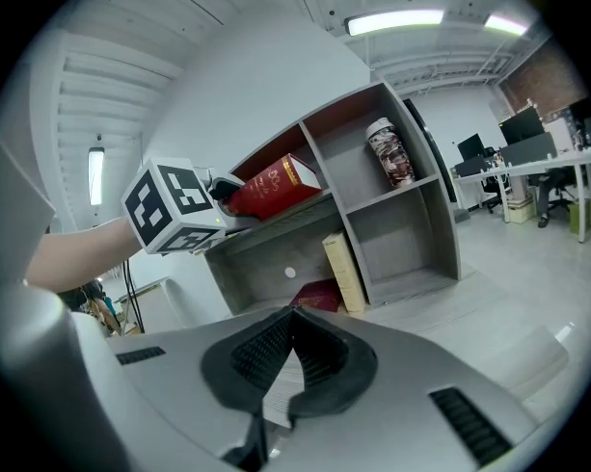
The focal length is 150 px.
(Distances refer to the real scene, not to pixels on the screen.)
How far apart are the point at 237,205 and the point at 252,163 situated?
0.28 m

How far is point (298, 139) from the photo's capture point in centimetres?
40.4

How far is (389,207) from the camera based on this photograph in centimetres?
40.9

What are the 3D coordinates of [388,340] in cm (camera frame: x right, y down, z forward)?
(4.6, 5.2, 5.6)

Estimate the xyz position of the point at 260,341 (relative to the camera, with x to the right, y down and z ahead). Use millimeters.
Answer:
(-19, 57, 68)

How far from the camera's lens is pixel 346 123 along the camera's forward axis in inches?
15.15

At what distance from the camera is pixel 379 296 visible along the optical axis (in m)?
0.38

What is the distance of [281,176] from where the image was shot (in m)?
0.20

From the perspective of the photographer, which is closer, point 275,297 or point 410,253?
point 410,253

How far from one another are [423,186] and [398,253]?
8.91 inches

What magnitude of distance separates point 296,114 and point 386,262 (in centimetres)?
63.0

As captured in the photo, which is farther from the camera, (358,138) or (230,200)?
(358,138)

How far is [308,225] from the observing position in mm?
527

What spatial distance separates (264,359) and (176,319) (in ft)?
6.14

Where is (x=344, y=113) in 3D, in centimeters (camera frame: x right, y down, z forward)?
(14.0, -35.3, 33.0)

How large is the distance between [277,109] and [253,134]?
5.72 inches

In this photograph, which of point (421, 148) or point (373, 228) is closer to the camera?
point (421, 148)

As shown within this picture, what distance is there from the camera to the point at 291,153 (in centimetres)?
47.9

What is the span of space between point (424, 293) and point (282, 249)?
19.72 inches

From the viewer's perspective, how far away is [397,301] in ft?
1.04

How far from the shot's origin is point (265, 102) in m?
0.48

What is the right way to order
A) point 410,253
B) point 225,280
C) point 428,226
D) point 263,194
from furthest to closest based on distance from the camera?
point 225,280
point 410,253
point 428,226
point 263,194

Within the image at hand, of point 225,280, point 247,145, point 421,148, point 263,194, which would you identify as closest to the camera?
point 263,194
